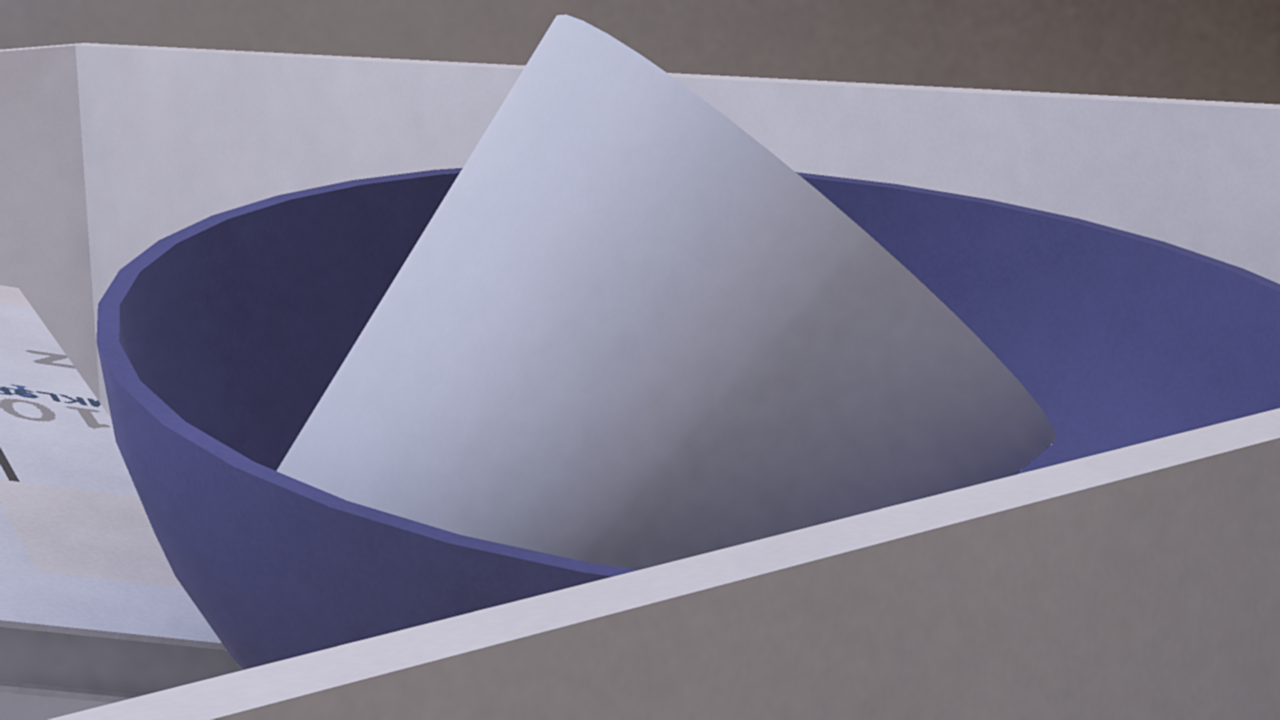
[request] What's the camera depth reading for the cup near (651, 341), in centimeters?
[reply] 34.7
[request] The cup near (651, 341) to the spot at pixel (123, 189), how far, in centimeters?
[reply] 49.6
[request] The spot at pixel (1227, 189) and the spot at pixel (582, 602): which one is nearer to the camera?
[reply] spot at pixel (582, 602)
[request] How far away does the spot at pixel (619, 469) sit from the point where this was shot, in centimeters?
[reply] 34.9
